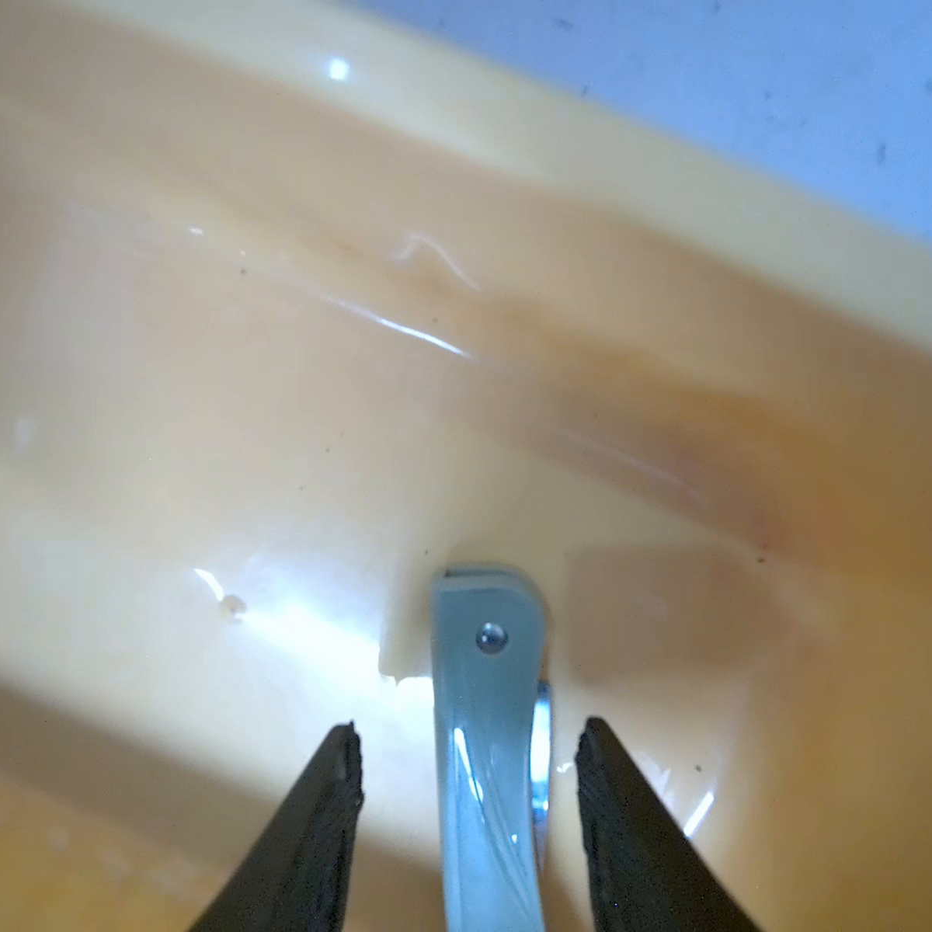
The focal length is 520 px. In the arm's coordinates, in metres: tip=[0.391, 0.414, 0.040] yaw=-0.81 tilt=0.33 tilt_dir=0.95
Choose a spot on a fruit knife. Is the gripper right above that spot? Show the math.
Fruit knife: pixel (486, 728)
Spot straight below the gripper: (465, 746)
Error right in the picture ≈ 0.004 m
Error up in the picture ≈ 0.003 m
Picture right, in the arm's axes = (cos(yaw), sin(yaw)) = (cos(-0.81), sin(-0.81)) = (0.689, -0.724)
Picture up, in the arm's axes = (-sin(yaw), cos(yaw)) = (0.724, 0.689)
Move = error right × picture right + error up × picture up = 0.004 × (0.689, -0.724) + 0.003 × (0.724, 0.689) = (0.005, -0.001) m
Target = tip + move = (0.391, 0.414) + (0.005, -0.001) = (0.396, 0.413) m
Distance to move = √(0.005² + (-0.001)²) = 0.005 m
Lined up (within 0.02 m)? 0.005 < 0.02, so yes
